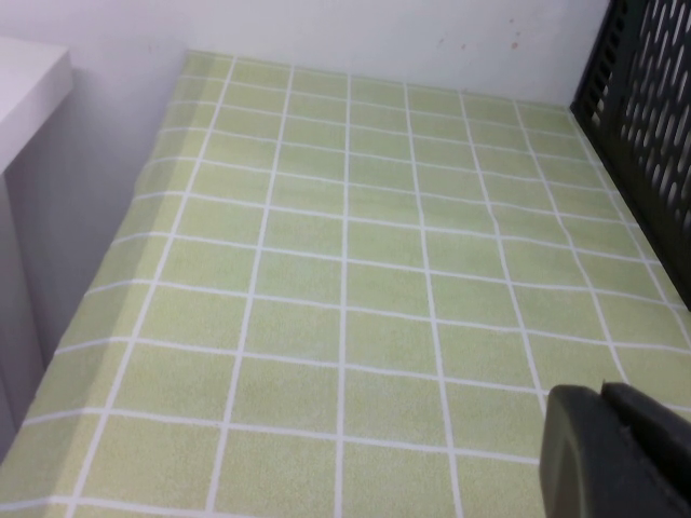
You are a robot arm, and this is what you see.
The range offset of the white ledge at pixel <27, 98> beyond the point at <443, 307> is 6.8cm.
The depth at the point at <652, 277> is 41.9cm.
The point at <569, 21> sits 55.4cm from the camera.
The actual distance between the point at <569, 21> and the white ledge at pixel <27, 98> is close to 42.3cm.
For the point at <361, 392> versus the point at <186, 258>, the deeper object is the point at <186, 258>.
The point at <325, 311> is at a depth of 34.5cm.
The point at <252, 137> appears at a camera distance of 46.8cm.
